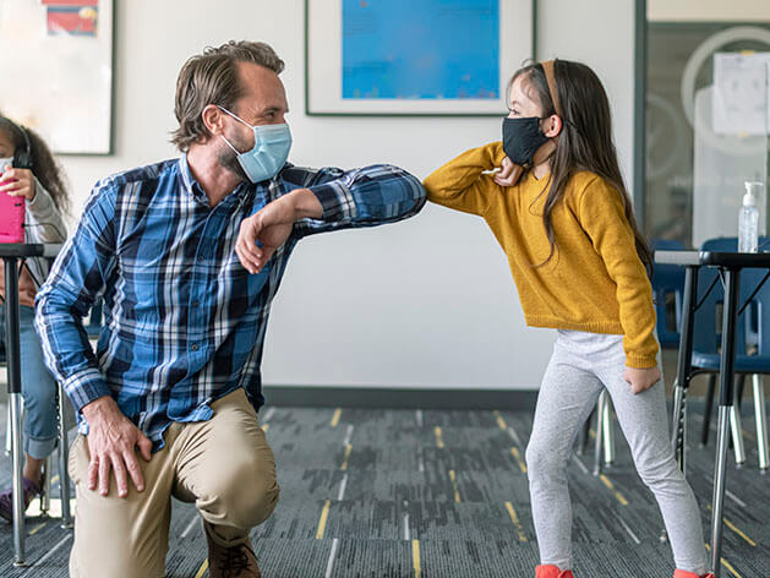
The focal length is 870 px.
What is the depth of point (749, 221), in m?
2.289
